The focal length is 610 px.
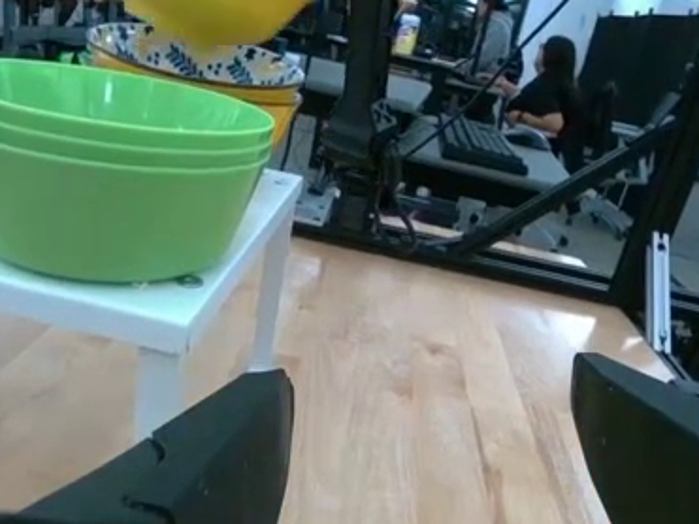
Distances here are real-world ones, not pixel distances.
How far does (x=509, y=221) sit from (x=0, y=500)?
0.604 m

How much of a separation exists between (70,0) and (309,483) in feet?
16.848

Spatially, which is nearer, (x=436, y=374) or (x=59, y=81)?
(x=59, y=81)

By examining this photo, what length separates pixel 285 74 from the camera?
35.3 centimetres

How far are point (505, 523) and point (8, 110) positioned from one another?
0.345m

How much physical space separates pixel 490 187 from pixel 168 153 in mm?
942

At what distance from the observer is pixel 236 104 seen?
0.926ft

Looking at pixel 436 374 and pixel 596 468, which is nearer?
pixel 596 468

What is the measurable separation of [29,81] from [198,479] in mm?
252

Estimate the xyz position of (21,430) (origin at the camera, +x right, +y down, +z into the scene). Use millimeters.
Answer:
(-196, 101, 368)

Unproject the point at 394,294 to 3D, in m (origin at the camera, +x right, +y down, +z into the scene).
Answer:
(0.050, 0.036, 0.669)

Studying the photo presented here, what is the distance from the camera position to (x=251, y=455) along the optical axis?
0.266 feet

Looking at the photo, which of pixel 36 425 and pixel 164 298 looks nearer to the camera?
pixel 164 298

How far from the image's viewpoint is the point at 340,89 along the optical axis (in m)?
1.109

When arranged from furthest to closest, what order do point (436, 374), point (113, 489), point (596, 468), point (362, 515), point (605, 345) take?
1. point (605, 345)
2. point (436, 374)
3. point (362, 515)
4. point (596, 468)
5. point (113, 489)

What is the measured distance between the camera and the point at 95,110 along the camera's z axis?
11.28 inches

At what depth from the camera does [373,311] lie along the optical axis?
24.32 inches

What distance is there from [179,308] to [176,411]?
4.5 cm

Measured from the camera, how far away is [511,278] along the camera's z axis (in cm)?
77.4

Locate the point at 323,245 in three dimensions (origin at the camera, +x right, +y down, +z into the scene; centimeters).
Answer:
(-3.2, -2.0, 76.5)

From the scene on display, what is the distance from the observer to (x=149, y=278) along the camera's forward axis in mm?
227

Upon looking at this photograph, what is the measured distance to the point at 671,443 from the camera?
74mm

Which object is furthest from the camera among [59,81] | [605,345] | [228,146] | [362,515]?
[605,345]
